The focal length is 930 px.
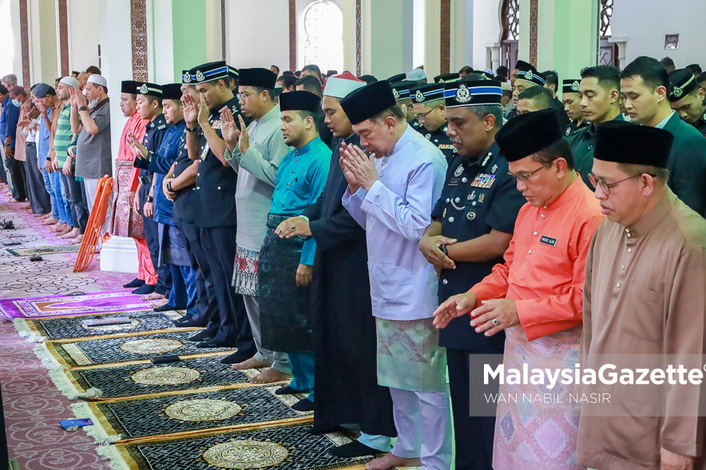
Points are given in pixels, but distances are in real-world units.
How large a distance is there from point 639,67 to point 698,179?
1.89 ft

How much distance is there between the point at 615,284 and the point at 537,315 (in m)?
0.32

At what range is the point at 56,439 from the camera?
3878 millimetres

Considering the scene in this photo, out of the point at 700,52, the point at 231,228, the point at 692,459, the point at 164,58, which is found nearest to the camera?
the point at 692,459

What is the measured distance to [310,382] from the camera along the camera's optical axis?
4.50 metres

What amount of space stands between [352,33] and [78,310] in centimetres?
517

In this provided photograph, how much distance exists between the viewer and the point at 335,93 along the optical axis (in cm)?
395

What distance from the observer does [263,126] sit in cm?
465

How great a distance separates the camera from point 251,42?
60.4 feet

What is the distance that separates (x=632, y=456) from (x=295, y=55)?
17367mm

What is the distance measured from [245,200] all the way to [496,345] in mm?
2040

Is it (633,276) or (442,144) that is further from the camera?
(442,144)

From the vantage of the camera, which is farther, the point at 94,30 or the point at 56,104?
the point at 94,30

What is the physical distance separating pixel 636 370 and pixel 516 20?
14.4 metres

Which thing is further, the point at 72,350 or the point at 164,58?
the point at 164,58

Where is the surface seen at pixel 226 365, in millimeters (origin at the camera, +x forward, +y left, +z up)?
(4931, 672, -690)

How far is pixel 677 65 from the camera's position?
42.2 feet

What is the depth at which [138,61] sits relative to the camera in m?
7.27

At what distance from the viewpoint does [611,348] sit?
2.17m

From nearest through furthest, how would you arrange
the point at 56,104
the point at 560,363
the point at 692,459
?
1. the point at 692,459
2. the point at 560,363
3. the point at 56,104

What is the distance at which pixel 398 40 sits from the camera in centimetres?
918

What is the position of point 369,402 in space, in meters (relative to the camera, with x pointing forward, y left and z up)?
(3.67, -0.06, -0.66)

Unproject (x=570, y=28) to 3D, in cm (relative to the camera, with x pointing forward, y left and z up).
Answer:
(723, -168, 160)
